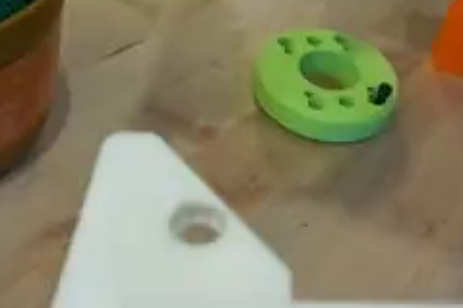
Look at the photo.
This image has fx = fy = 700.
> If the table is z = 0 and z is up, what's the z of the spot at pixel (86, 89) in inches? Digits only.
0.0
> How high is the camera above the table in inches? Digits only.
11.1
